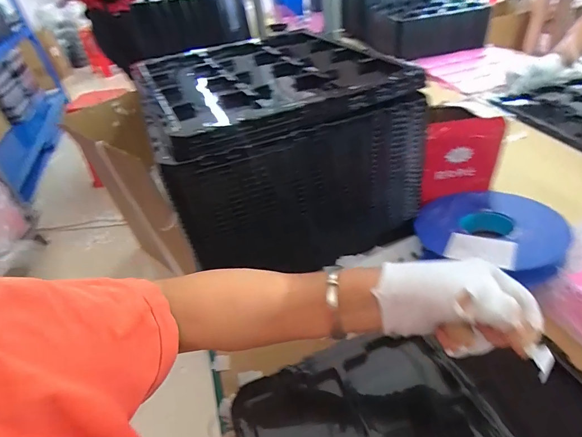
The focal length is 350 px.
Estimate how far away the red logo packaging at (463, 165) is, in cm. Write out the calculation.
Opposite edges: (502, 117), (422, 203)
Real span ≈ 18.8 cm
Span in pixels = √((502 − 422)² + (203 − 117)²) = 117 px
Distance = focal length × real span / span in pixels = 350 × 18.8 / 117 = 56.2 cm
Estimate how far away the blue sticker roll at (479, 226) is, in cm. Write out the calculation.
Opposite edges: (419, 211), (567, 254)
Real span ≈ 22.7 cm
Span in pixels = √((567 − 419)² + (254 − 211)²) = 154 px
Distance = focal length × real span / span in pixels = 350 × 22.7 / 154 = 51.6 cm
